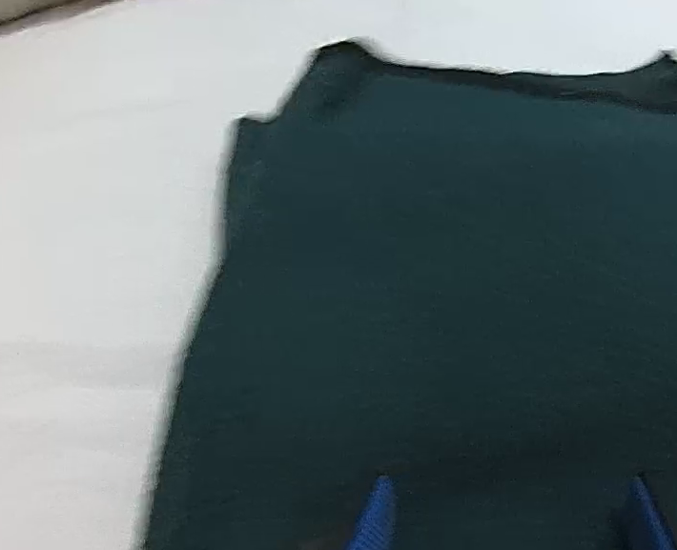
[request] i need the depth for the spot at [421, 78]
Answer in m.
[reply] It's 0.247 m away.
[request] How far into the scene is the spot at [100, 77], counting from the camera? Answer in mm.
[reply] About 359 mm.
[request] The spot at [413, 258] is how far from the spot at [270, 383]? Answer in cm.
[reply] 5.5 cm or so.
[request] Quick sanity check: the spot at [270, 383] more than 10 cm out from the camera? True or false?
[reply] true
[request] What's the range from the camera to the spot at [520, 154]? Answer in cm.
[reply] About 19.4 cm from the camera.
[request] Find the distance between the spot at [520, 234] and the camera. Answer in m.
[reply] The depth is 0.166 m.
